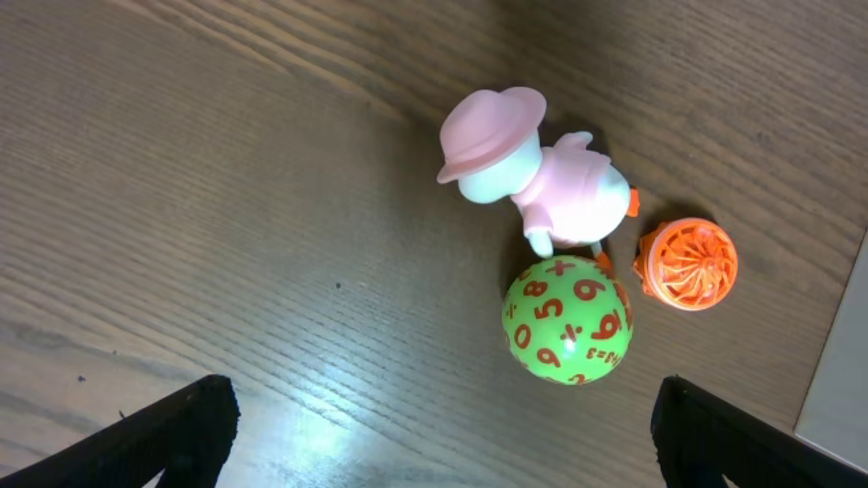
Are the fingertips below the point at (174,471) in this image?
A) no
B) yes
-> A) no
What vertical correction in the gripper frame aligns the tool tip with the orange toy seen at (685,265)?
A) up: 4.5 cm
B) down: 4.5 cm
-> B) down: 4.5 cm
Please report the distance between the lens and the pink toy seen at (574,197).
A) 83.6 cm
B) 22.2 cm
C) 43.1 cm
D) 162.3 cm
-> B) 22.2 cm
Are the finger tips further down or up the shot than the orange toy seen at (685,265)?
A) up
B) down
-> B) down
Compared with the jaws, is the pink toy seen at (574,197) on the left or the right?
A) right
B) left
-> A) right
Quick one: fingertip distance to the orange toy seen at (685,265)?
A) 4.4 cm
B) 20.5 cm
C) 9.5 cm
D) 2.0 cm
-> B) 20.5 cm
